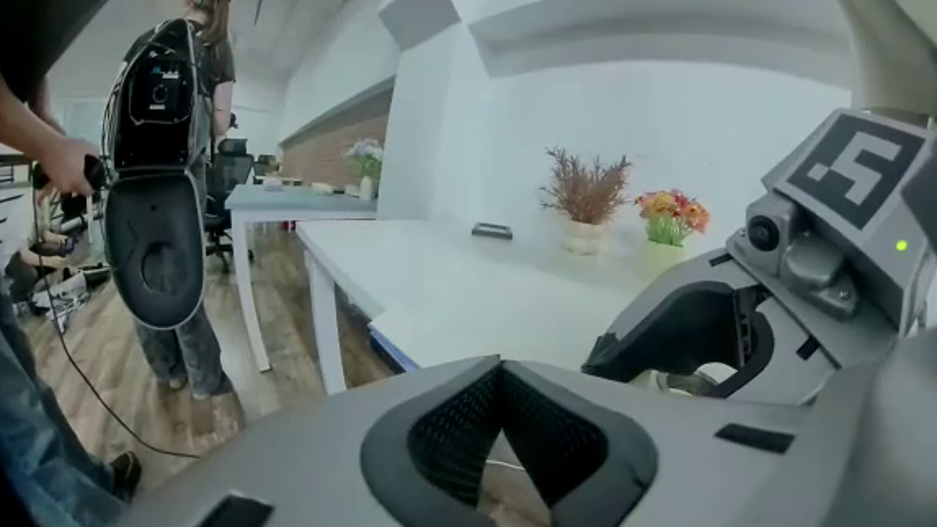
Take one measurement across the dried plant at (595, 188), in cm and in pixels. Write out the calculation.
Physical span ≈ 19.2 cm
Edge pixels: (550, 180), (623, 193)
Apparent span = √((623 - 550)² + (193 - 180)²) = 74 px
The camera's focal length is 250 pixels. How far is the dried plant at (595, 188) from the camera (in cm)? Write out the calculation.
Depth = focal length × physical span / apparent span = 250 × 19.2 / 74 = 64.9 cm
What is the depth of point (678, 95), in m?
0.521
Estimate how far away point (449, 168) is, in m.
0.816
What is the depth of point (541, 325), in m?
0.242
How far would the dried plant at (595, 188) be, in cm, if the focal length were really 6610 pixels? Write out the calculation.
Depth = focal length × physical span / apparent span = 6610 × 19.2 / 74 = 1715.0 cm
